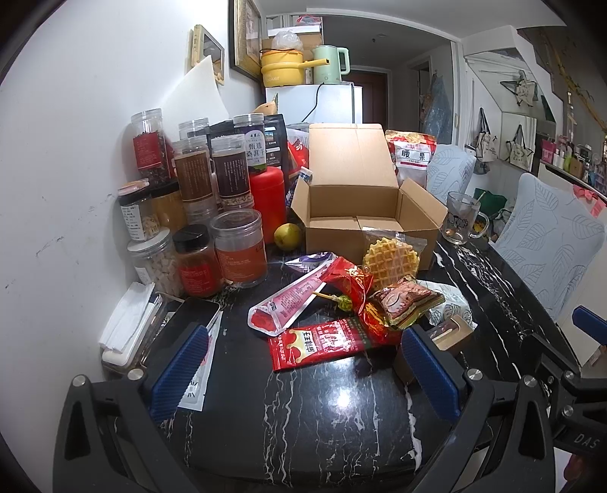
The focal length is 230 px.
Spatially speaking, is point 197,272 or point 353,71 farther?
point 353,71

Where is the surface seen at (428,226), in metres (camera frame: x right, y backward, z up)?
(0.238, -0.391, 0.056)

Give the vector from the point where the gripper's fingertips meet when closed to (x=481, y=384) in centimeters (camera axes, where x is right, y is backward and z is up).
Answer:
(6.1, 7.8, -0.8)

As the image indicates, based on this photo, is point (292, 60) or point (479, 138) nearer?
point (292, 60)

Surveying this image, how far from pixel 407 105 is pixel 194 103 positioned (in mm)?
3486

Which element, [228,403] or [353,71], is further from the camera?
[353,71]

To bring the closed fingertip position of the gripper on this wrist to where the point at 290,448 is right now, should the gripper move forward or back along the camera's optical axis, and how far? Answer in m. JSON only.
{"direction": "forward", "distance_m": 0.039}

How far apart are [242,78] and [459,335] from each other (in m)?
1.214

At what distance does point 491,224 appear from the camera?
5.419ft

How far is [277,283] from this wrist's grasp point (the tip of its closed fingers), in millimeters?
262

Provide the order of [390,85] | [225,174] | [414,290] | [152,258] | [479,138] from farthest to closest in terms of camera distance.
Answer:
1. [390,85]
2. [479,138]
3. [225,174]
4. [152,258]
5. [414,290]

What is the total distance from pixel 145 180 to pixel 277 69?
102.2 cm

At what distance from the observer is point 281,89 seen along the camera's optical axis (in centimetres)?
98.4

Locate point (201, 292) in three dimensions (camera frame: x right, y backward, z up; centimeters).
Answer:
(-16.2, -34.7, -5.8)

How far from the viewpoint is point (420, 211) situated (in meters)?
0.429

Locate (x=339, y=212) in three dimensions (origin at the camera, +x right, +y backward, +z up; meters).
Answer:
(0.096, -0.591, 0.113)

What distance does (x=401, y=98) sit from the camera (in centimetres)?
279.2

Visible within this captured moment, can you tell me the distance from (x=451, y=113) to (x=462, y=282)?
7.112 feet

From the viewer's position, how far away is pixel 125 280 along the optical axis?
0.300 metres

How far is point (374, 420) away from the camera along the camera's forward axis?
0.621ft

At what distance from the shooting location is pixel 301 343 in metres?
0.273

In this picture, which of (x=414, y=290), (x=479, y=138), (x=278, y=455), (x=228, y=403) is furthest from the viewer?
(x=479, y=138)

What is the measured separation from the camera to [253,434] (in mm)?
181

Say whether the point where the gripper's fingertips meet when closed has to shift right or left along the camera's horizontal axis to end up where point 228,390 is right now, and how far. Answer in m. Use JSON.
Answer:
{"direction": "left", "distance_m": 0.084}

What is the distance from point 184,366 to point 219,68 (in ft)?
2.689

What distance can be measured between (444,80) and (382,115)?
1.918 m

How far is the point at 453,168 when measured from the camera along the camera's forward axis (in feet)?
2.399
